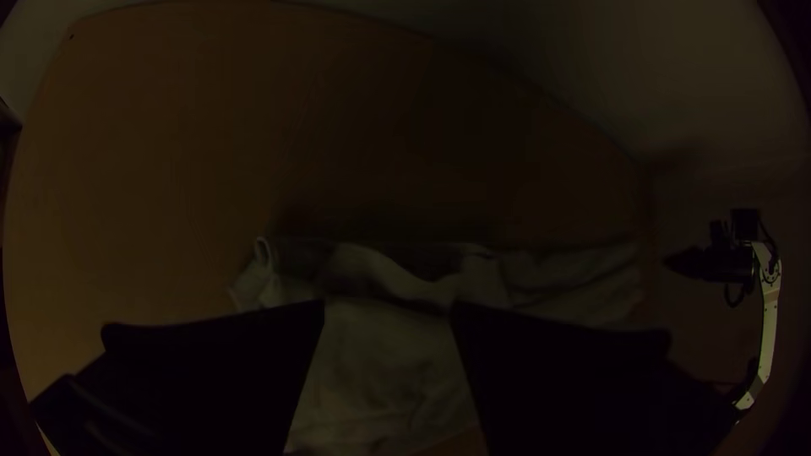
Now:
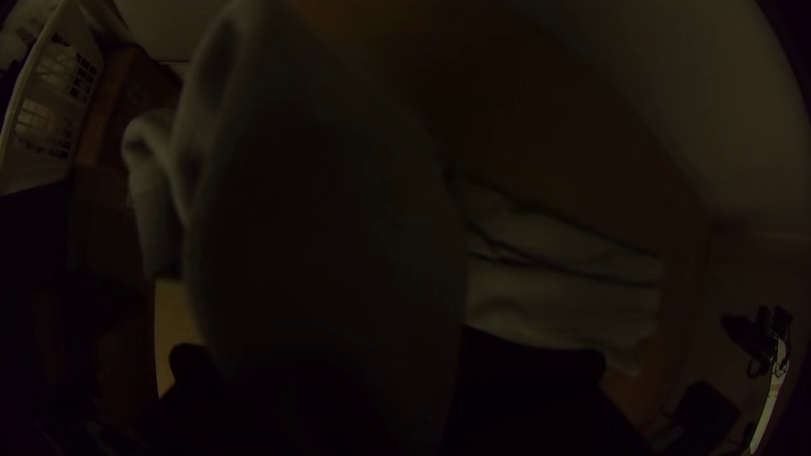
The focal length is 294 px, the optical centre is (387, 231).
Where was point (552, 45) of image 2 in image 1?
[320, 12]
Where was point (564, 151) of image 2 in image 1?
[322, 137]
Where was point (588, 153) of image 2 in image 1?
[375, 127]
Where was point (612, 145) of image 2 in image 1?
[431, 106]
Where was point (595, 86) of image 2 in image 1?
[398, 40]
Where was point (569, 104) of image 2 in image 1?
[338, 73]
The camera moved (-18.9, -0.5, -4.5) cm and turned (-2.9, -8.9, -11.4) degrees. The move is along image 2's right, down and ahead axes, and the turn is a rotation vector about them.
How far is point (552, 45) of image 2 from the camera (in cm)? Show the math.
In image 1: (320, 12)
Lens distortion: too large to triangulate
Depth by eye ≈ 26.1 cm
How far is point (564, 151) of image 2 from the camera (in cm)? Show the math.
In image 1: (322, 137)
Lens distortion: too large to triangulate
Depth by eye ≈ 26.1 cm
